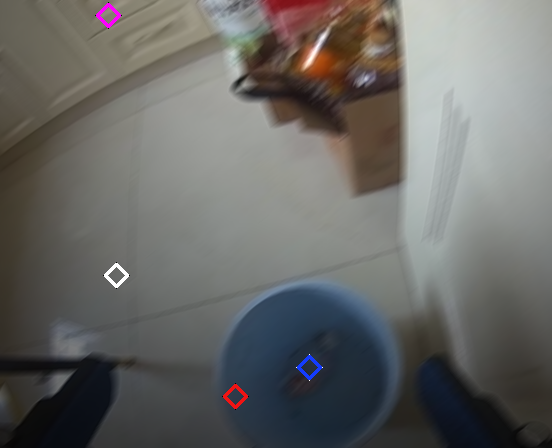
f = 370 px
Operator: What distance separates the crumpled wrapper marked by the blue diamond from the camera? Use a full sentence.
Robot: From the viewpoint of this photo, the crumpled wrapper marked by the blue diamond is 66.2 centimeters away.
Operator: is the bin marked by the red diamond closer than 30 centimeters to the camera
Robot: no
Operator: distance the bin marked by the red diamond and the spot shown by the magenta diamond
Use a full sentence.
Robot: The bin marked by the red diamond and the spot shown by the magenta diamond are 126.6 centimeters apart.
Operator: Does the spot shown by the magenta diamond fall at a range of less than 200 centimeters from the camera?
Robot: yes
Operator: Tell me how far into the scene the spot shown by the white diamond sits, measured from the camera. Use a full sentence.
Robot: Judging by eye, the spot shown by the white diamond is 96.5 centimeters from the camera.
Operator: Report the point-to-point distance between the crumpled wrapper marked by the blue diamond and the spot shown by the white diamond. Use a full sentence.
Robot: The estimated distance from the spot shown by the white diamond to the crumpled wrapper marked by the blue diamond is 61.7 centimeters.
